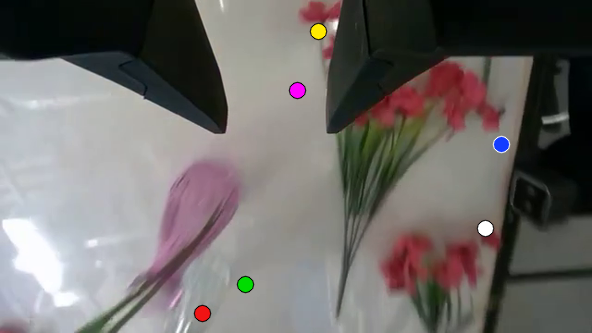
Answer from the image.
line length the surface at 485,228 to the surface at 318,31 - 313 millimetres
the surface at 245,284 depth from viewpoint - 414 millimetres
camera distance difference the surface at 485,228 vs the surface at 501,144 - 55 millimetres
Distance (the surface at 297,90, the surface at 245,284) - 275 millimetres
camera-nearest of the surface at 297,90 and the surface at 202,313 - the surface at 297,90
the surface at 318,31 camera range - 281 millimetres
